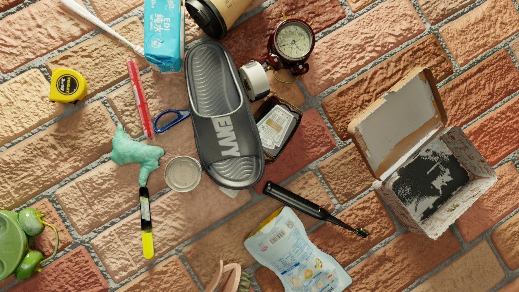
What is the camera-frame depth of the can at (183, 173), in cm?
59.5
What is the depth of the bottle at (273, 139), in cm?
65.9
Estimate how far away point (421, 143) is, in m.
0.612
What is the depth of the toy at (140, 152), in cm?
63.7
